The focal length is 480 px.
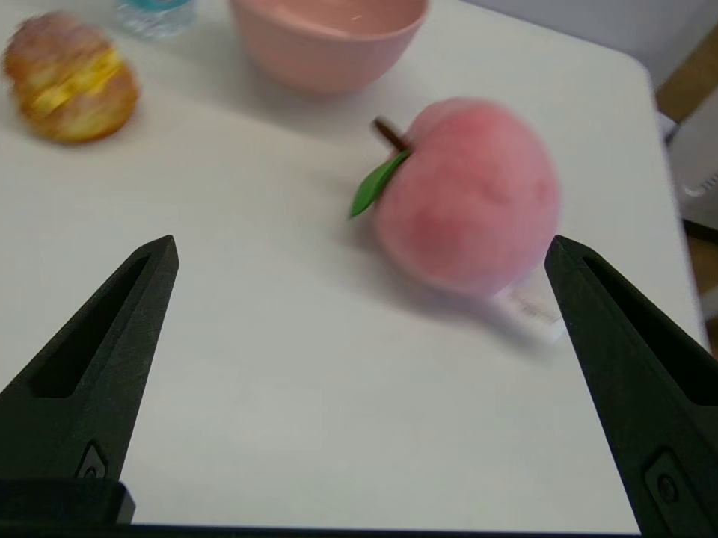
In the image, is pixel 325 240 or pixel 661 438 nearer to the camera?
pixel 661 438

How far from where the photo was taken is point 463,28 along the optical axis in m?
0.518

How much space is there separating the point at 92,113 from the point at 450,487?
0.998ft

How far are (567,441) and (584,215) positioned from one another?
0.186 m

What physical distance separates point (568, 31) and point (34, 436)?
61.9 cm

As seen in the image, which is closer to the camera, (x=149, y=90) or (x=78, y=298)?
(x=78, y=298)

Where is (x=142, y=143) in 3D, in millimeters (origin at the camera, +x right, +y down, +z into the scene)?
(-151, -88, 323)

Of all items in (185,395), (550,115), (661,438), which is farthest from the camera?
(550,115)

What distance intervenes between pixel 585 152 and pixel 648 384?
39.7 centimetres

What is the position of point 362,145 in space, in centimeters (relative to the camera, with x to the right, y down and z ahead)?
(0.1, -9.5, 37.4)

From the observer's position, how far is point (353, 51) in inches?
12.71

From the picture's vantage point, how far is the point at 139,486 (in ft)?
0.674

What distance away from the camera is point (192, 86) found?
369mm

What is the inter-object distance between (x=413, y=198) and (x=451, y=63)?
268 mm

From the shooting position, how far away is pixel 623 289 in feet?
0.351

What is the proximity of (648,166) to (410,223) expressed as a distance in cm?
29.2

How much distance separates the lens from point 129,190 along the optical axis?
297 mm

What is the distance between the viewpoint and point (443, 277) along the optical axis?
0.283 metres

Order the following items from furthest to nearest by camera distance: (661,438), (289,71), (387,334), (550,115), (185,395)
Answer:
(550,115)
(289,71)
(387,334)
(185,395)
(661,438)

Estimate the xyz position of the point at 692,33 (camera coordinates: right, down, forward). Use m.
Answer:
(0.334, -0.238, 0.520)

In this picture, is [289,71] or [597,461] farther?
[289,71]

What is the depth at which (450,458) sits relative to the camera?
250mm

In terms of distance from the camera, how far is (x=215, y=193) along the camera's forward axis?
31.2 cm
